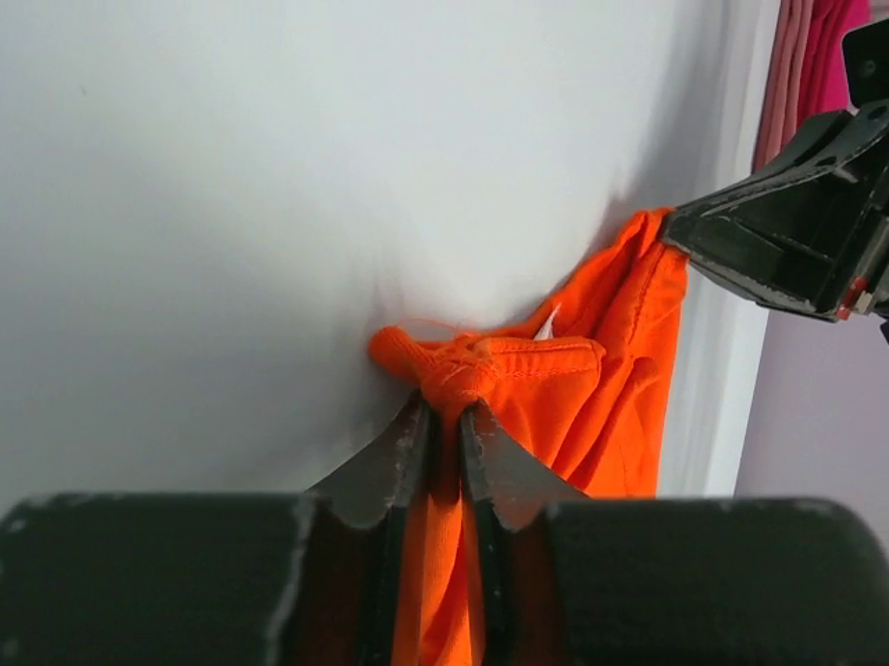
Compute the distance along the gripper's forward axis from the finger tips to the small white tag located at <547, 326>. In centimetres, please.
About 5.2 centimetres.
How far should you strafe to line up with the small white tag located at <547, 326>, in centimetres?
Right by 4.0 centimetres.
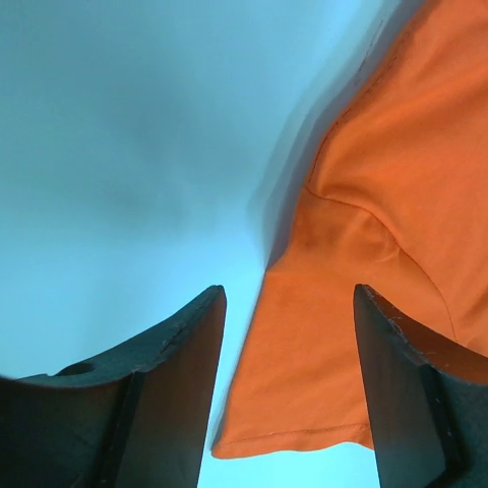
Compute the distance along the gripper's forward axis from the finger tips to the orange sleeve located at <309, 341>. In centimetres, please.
About 1.6 centimetres.
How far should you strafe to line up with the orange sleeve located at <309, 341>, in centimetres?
Right by 1.3 centimetres.
